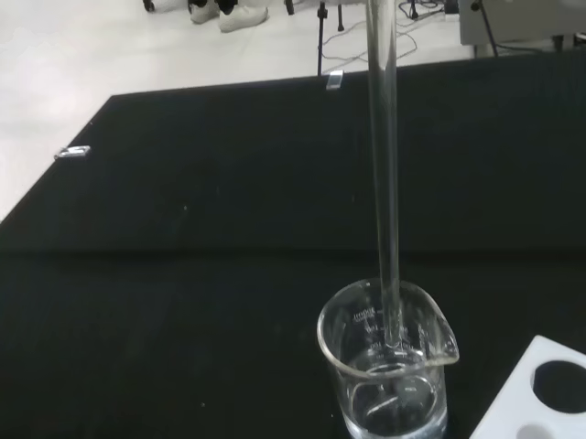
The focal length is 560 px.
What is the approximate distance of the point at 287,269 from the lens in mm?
485

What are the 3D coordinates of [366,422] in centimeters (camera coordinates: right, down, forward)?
(4.0, 11.5, 31.9)

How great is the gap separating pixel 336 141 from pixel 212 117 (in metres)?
0.189

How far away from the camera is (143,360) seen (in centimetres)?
44.0

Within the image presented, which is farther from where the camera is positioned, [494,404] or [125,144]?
[125,144]

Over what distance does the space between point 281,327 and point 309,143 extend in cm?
26.2

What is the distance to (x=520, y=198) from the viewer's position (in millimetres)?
493

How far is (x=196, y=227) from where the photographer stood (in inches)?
21.92

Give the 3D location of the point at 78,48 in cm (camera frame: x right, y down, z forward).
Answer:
(-114.4, -90.6, 297.3)

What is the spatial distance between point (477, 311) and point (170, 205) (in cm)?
33.3

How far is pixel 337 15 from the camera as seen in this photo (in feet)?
8.532

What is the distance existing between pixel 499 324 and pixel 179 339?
0.243 meters

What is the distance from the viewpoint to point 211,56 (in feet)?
8.353

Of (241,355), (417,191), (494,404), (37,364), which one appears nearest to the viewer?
(494,404)

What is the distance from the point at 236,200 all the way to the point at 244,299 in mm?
140

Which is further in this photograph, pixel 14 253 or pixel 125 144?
pixel 125 144

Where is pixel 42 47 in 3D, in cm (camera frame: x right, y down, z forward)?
(-139.5, -95.9, 311.5)

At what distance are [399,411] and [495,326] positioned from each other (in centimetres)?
12.6

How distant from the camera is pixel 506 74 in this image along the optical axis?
25.86 inches

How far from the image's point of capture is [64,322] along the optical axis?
19.34 inches

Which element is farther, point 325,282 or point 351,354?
point 325,282

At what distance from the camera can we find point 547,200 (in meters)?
0.485

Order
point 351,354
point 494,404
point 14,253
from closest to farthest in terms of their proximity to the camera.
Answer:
1. point 494,404
2. point 351,354
3. point 14,253
